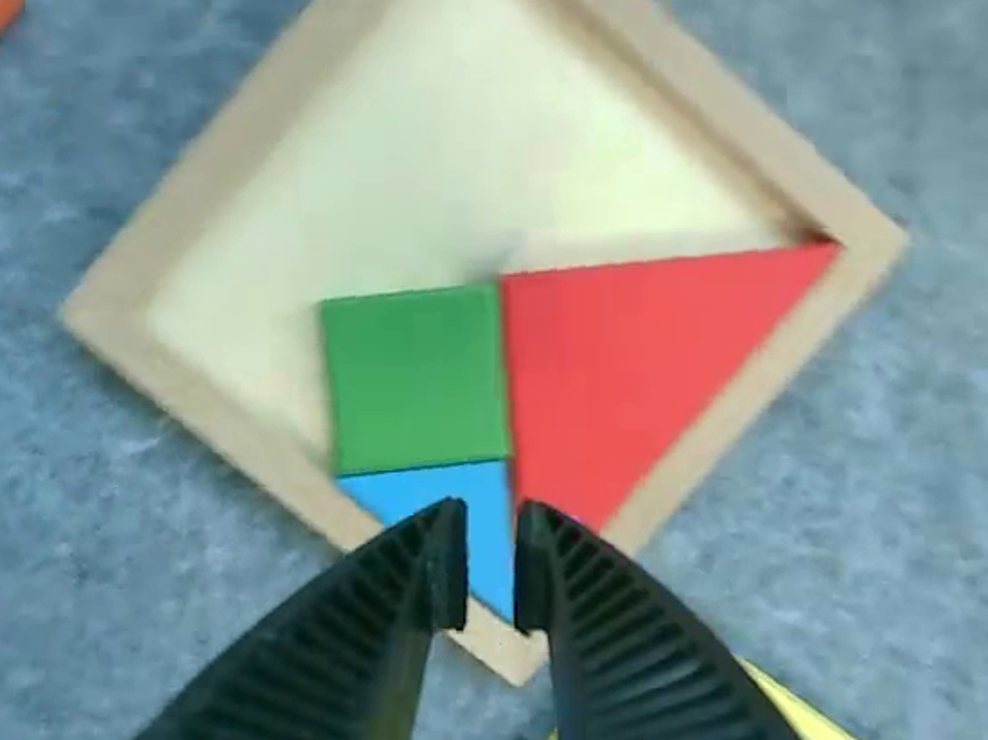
**If a push sent the red triangle seen at (645, 363) sliding away from the green square, which direction would it head from the camera's viewpoint, left or right?**
right

**Pushing the red triangle seen at (645, 363) from its left side in the image, would it travel toward the middle or the edge of the photo?**
the edge

